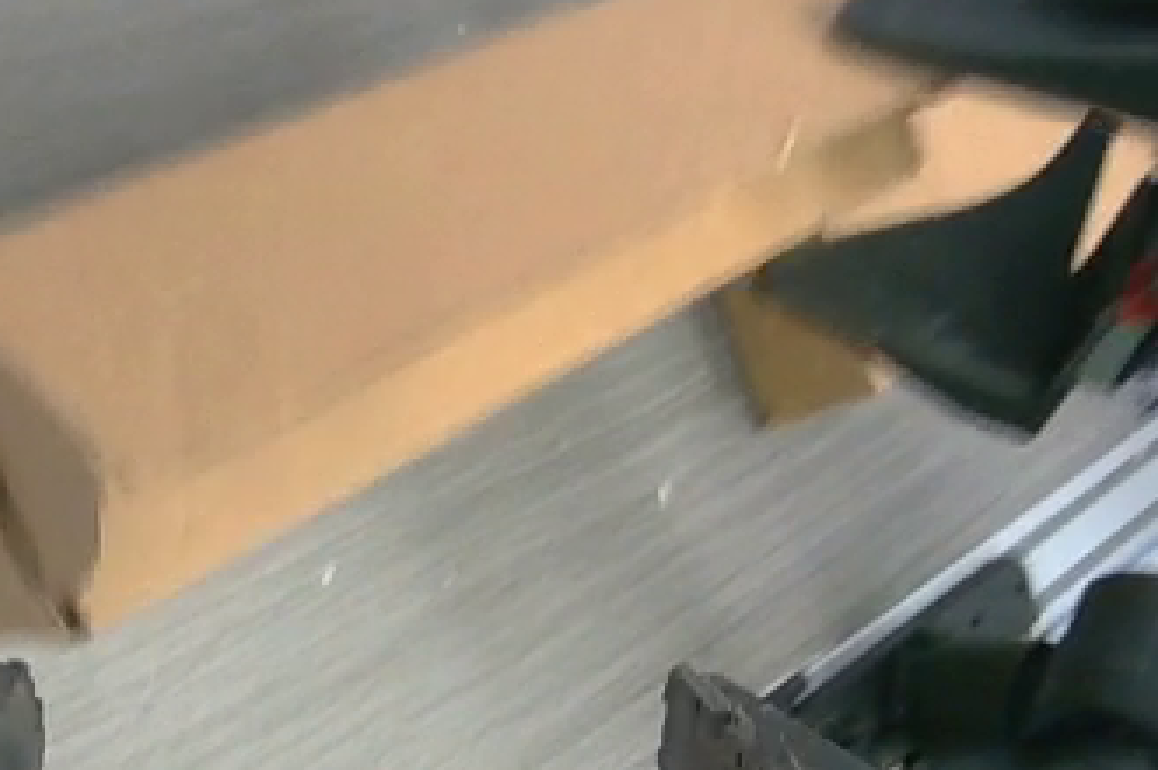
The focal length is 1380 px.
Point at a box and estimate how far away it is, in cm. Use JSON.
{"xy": [169, 365], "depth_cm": 22.1}
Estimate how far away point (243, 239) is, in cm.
23.8
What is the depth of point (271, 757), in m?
0.443
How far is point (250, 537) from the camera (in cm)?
24.2
